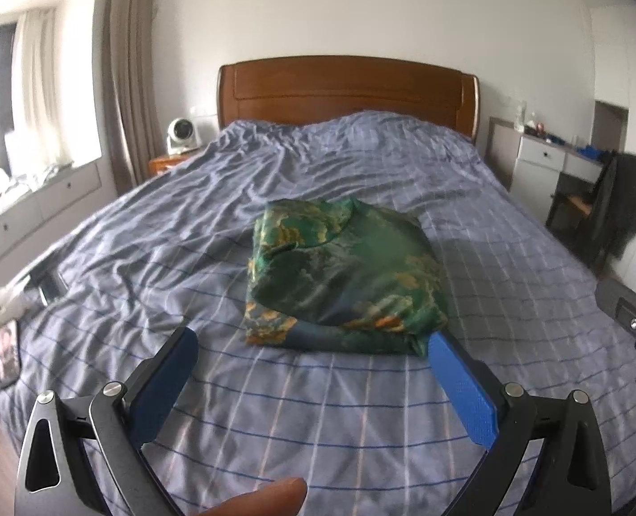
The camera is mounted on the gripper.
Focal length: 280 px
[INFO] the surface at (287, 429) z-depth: 9.1 inches
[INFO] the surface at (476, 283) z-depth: 16.2 inches
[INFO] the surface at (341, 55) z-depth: 60.2 inches
